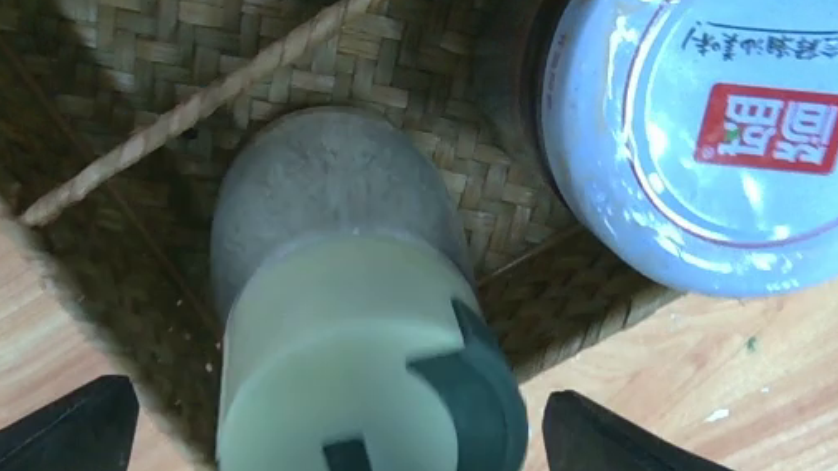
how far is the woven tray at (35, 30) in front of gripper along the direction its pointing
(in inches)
3.7 inches
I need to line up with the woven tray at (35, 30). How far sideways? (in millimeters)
Left: 82 millimeters
